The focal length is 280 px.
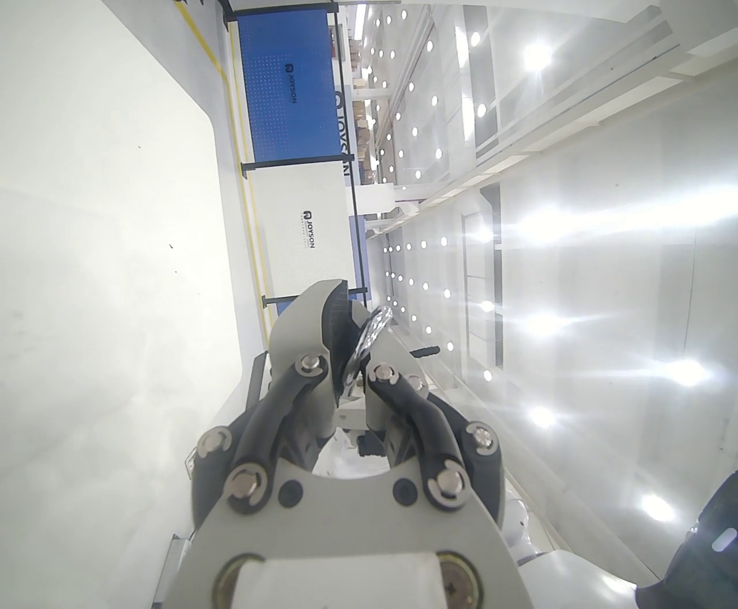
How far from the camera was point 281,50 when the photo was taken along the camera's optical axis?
2.554 meters

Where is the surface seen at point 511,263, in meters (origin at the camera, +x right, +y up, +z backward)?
(3.082, 0.832, -5.462)

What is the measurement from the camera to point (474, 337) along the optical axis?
22.639 feet

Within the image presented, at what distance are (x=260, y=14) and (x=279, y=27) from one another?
22.4 centimetres

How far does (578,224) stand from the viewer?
4.108 meters

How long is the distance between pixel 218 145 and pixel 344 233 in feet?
4.472

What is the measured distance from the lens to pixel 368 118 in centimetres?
898.5

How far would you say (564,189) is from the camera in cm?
424.1

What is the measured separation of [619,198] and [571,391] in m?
3.085

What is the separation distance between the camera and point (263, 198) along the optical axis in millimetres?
2847

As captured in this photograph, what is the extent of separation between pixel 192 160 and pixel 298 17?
10.665 ft

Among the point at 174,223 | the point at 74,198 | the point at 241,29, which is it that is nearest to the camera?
the point at 74,198

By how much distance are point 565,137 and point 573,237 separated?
1.550m

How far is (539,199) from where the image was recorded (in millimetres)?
4691

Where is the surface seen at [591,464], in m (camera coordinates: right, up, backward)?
(3.831, -2.624, -4.249)

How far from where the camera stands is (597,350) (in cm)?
403.9

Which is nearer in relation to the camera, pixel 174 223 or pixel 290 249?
pixel 174 223

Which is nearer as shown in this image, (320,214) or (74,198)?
(74,198)

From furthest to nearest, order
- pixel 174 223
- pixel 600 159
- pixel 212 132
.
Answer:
pixel 600 159
pixel 212 132
pixel 174 223

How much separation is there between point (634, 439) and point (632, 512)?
115.9 cm

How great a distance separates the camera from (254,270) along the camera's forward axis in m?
2.956

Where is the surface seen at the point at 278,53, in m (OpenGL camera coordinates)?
(-0.781, 2.455, -2.558)

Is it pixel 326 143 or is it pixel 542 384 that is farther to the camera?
pixel 542 384
